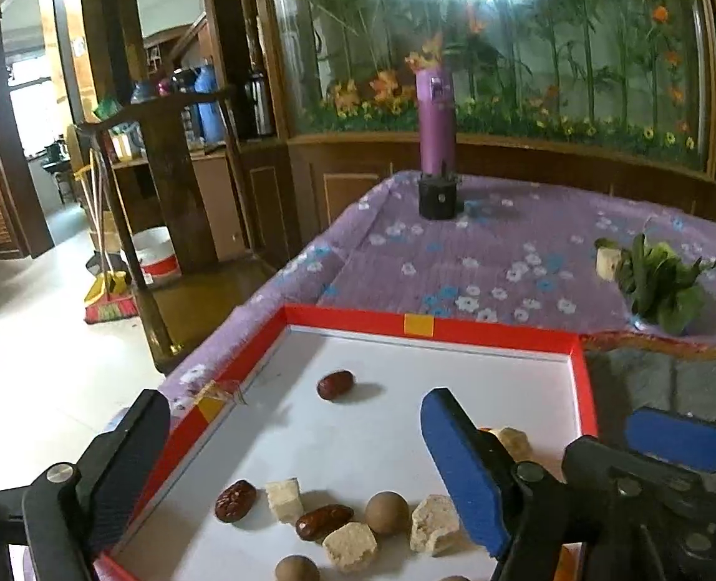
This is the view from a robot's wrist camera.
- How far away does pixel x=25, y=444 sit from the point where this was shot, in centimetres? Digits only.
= 97.1
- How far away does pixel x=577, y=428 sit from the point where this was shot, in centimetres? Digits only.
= 22.5
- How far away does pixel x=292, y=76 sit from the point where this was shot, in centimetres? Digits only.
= 135.2
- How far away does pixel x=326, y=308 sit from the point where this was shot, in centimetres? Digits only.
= 33.6
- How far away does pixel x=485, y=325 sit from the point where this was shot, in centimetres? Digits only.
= 29.5
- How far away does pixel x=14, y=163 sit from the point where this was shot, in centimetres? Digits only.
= 224.5
